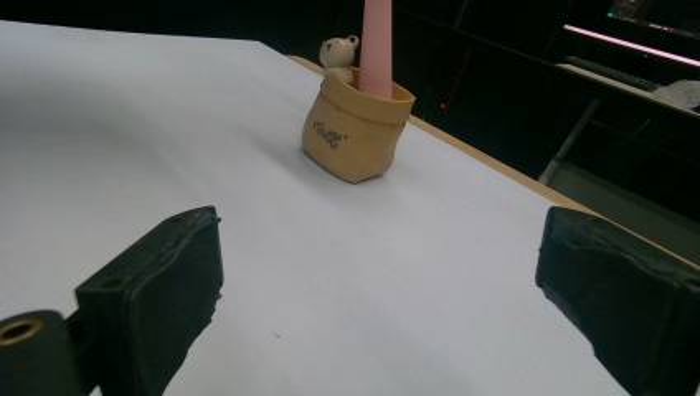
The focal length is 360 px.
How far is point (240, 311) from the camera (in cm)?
17.4
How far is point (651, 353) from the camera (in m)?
0.063
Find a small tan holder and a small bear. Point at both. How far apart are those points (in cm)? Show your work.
Small tan holder: at (355, 121), depth ≈ 27.7 cm
Small bear: at (335, 53), depth ≈ 27.4 cm
Offset in the image plane ≈ 5.4 cm
Depth offset = 27.7 - 27.4 = 0.3 cm
Distance = √(offset in the image plane² + depth offset²) = √(5.4² + 0.3²) = 5.4 cm
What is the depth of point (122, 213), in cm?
20.7
